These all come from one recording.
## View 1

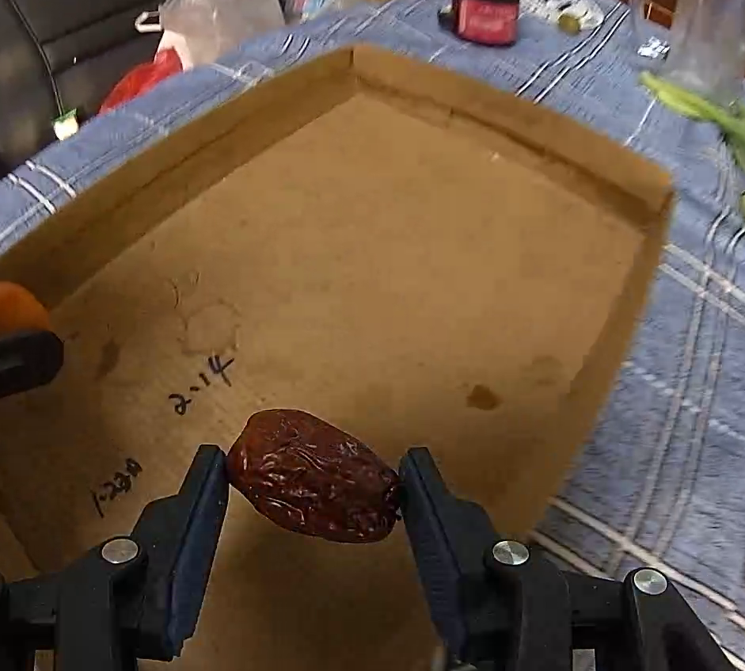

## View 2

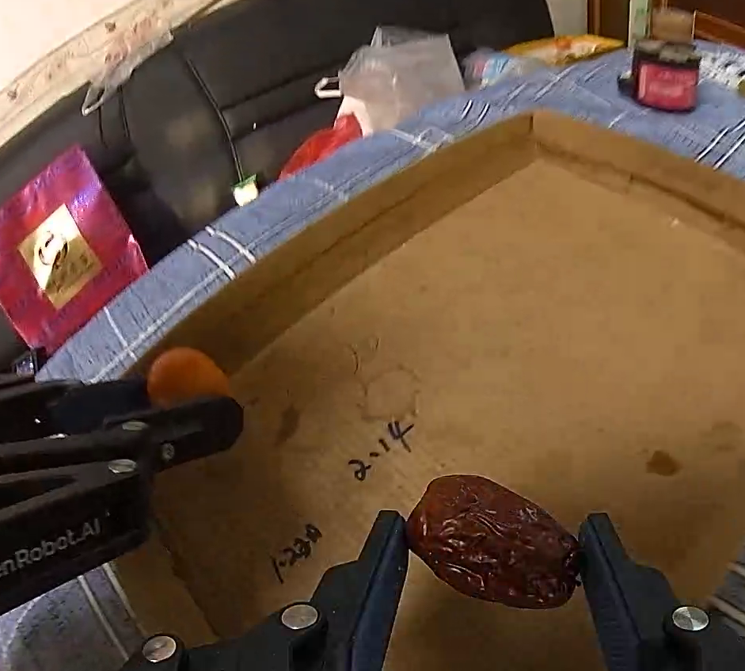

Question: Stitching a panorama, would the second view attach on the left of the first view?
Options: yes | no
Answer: yes

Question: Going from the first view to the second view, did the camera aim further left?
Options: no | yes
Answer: yes

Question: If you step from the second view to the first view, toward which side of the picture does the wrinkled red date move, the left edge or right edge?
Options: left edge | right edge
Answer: left edge

